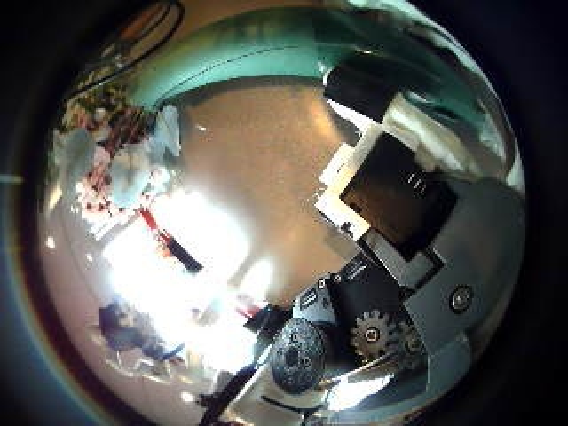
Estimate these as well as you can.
A string stretched from the spot at (224, 276) to the spot at (341, 251) would measure 400 millimeters.
The distance between the lens and the spot at (343, 142) is 65 millimeters.
Behind the spot at (341, 251), at a greater camera distance, sits the spot at (185, 171), by 40 millimeters.
